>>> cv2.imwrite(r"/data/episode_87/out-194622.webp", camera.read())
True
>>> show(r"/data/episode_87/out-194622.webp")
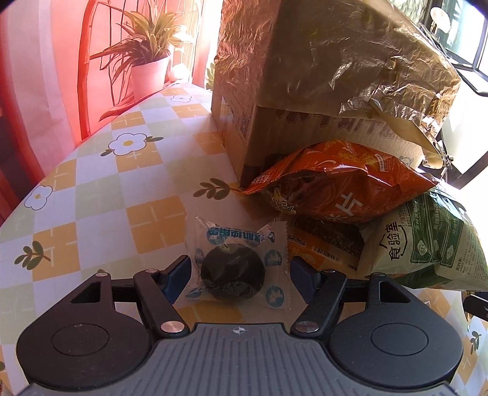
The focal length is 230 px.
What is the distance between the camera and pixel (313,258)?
6.7 in

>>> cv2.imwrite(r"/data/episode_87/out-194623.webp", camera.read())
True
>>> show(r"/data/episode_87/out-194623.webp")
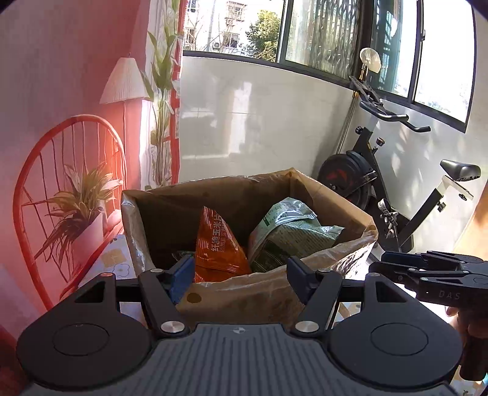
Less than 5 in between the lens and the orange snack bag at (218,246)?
No

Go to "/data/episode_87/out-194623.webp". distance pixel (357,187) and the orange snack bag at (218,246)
49.0 in

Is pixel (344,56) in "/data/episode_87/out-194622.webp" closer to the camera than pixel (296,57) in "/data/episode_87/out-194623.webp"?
Yes

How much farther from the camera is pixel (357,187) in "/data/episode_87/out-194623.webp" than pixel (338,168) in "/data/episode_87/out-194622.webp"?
44.0 in

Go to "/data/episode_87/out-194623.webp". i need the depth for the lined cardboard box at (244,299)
7.1 in

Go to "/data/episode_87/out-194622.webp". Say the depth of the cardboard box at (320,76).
5.9 in

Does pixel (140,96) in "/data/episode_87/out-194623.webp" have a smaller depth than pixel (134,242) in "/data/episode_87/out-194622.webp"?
No

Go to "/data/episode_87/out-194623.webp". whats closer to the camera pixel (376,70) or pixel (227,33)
Pixel (227,33)

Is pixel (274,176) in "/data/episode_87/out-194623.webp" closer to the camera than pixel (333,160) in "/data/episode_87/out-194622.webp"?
No

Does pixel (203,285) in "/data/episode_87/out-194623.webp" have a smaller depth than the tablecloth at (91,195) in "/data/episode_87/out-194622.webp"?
Yes

